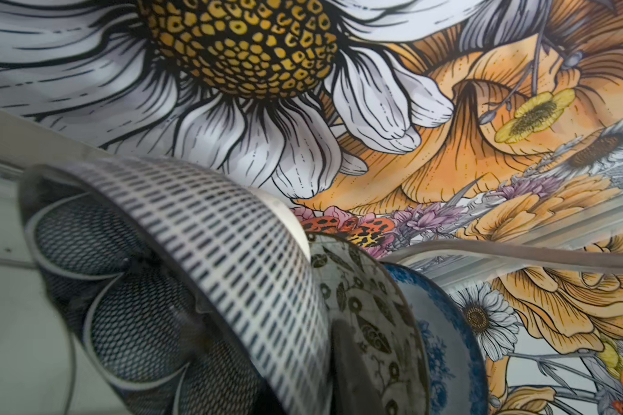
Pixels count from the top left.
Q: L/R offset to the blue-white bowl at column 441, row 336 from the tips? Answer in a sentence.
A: It comes to 86 millimetres to the right.
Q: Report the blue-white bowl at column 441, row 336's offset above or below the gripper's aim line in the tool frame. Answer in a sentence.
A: The TCP, moving up or down in the end effector's frame to center on the blue-white bowl at column 441, row 336, needs to go 97 millimetres down.
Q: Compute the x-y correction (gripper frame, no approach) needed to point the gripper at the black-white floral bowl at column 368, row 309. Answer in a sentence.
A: Aligning the claw with the black-white floral bowl at column 368, row 309 in the gripper frame takes 32 millimetres to the right and 55 millimetres down.
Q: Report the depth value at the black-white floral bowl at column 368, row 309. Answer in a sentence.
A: Its depth is about 168 millimetres.
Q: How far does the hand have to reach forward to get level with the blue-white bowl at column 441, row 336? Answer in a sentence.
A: I'd say 67 millimetres.
